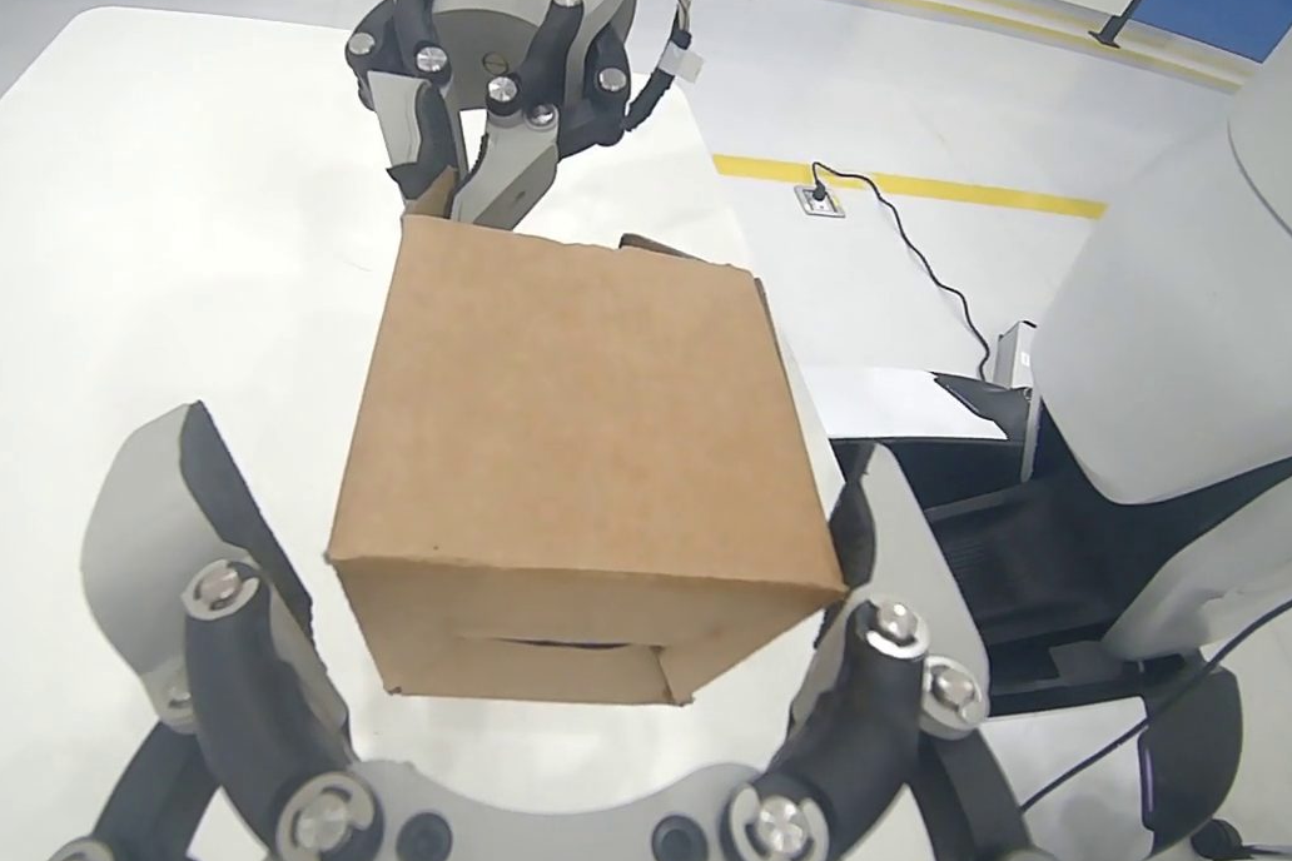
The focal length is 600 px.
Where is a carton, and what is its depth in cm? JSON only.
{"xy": [582, 416], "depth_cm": 9.7}
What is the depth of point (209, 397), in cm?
32.2
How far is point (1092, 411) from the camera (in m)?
0.370
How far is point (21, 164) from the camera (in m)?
0.399
